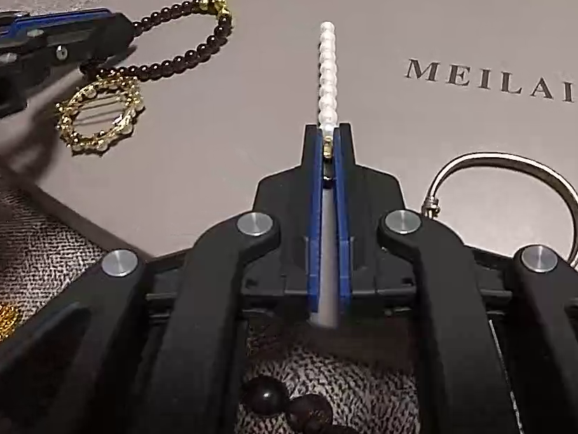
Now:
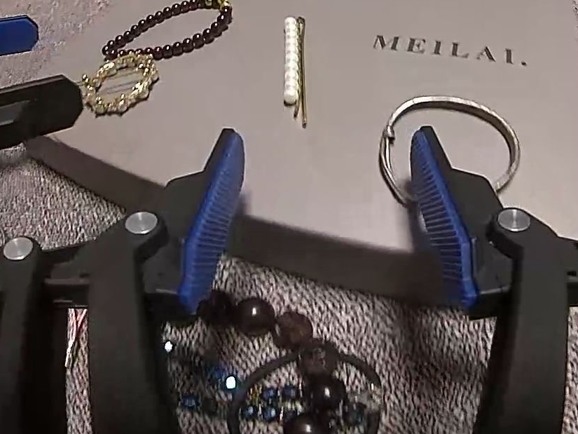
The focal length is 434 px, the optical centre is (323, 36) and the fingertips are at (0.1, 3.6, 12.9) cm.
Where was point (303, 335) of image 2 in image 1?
[322, 417]
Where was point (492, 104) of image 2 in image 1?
[552, 160]
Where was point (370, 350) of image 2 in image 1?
[397, 433]
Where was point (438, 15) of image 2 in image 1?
[481, 33]
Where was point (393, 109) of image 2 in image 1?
[437, 168]
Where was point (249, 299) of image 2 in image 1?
[260, 378]
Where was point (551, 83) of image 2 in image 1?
out of view
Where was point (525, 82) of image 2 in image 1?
out of view
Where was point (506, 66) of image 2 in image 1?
[565, 105]
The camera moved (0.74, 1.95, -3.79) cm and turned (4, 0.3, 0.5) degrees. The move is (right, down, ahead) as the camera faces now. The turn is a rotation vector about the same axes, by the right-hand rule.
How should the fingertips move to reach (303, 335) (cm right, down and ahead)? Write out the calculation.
Same point in image 1: (322, 417)
Lens distortion: too large to triangulate
Estimated depth: about 11.7 cm
Right of the camera: about -0.7 cm
Down from the camera: about 9.8 cm
Offset = (right, down, depth) - fingertips = (-0.7, 9.8, 11.7) - (0.1, 3.6, 12.9) = (-0.8, 6.2, -1.2) cm
Between the fingers? no
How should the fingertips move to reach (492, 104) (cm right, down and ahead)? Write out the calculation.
Same point in image 1: (552, 160)
Lens distortion: too large to triangulate
Estimated depth: about 15.1 cm
Right of the camera: about 6.2 cm
Down from the camera: about 2.6 cm
Offset = (right, down, depth) - fingertips = (6.2, 2.6, 15.1) - (0.1, 3.6, 12.9) = (6.1, -1.0, 2.2) cm
Between the fingers? no
